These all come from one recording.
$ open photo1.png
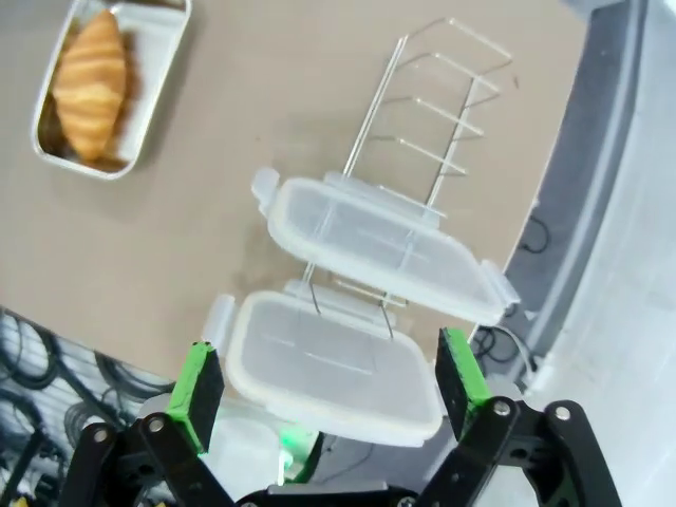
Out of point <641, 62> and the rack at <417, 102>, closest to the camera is the rack at <417, 102>.
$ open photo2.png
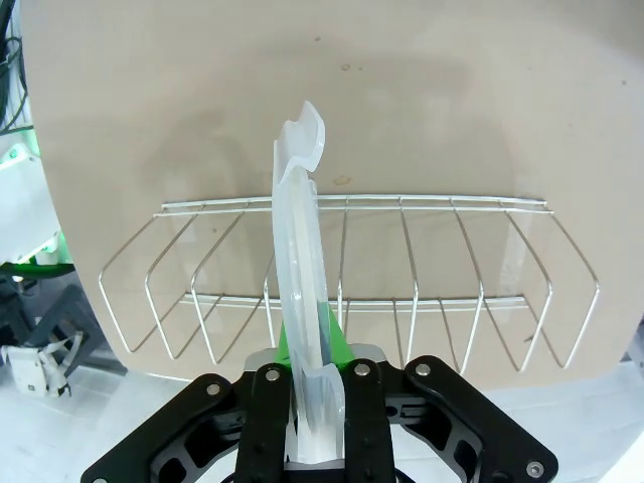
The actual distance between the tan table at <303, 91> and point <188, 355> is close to 11.4 inches.
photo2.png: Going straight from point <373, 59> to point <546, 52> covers 4.8 inches.
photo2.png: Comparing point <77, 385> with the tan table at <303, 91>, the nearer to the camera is the tan table at <303, 91>.
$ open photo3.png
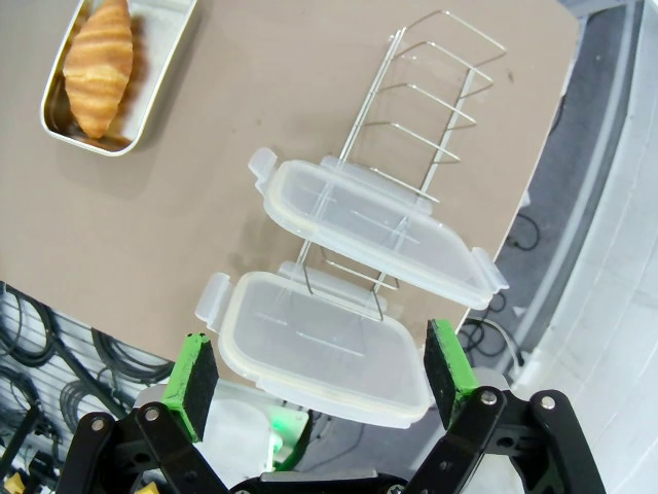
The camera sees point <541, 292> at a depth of 58.8 inches.
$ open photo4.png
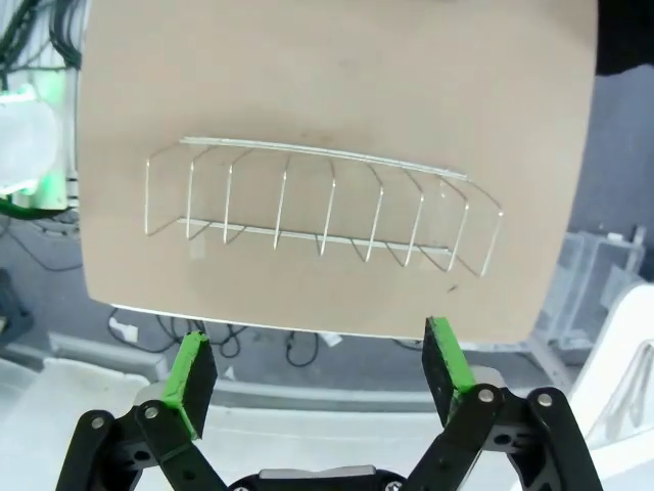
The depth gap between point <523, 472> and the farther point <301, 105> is 10.5 inches.
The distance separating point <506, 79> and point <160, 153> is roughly 15.0 inches.
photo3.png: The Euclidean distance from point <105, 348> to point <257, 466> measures 12.9 inches.
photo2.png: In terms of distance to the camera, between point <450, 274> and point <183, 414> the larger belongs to point <450, 274>.
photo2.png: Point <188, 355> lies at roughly 14.3 inches from the camera.
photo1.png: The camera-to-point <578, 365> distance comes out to 52.0 inches.
